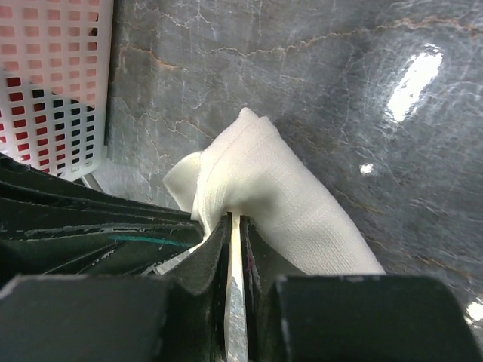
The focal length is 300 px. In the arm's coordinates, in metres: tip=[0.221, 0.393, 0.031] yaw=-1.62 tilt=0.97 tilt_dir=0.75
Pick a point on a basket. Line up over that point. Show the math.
Basket: pixel (54, 41)
Where the gripper would land: (261, 213)
Gap right in the image ≈ -0.137 m
Gap up in the image ≈ 0.100 m
Image right, in the arm's axes = (cos(yaw), sin(yaw)) = (cos(-1.62), sin(-1.62)) = (-0.049, -0.999)
Image up, in the arm's axes = (-sin(yaw), cos(yaw)) = (0.999, -0.049)
Move = gap right * image right + gap up * image up = -0.137 * (-0.049, -0.999) + 0.100 * (0.999, -0.049) = (0.107, 0.132) m
Target = tip + move = (0.221, 0.393) + (0.107, 0.132) = (0.328, 0.525) m
Length of the move = sqrt(0.107^2 + 0.132^2) = 0.170 m
Lined up already (within 0.02 m)? 0.170 >= 0.02, so no
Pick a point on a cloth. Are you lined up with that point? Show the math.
Cloth: pixel (249, 173)
Where the gripper would land: (261, 213)
Gap right in the image ≈ 0.021 m (as if seen from straight overhead; perspective puts the point's pixel left of the landing spot)
Gap up in the image ≈ 0.030 m
Image right, in the arm's axes = (cos(yaw), sin(yaw)) = (cos(-1.62), sin(-1.62)) = (-0.049, -0.999)
Image up, in the arm's axes = (-sin(yaw), cos(yaw)) = (0.999, -0.049)
Move = gap right * image right + gap up * image up = 0.021 * (-0.049, -0.999) + 0.030 * (0.999, -0.049) = (0.029, -0.022) m
Target = tip + move = (0.221, 0.393) + (0.029, -0.022) = (0.250, 0.371) m
Length of the move = sqrt(0.029^2 + (-0.022)^2) = 0.036 m
Lined up (within 0.02 m)? 0.036 >= 0.02, so no
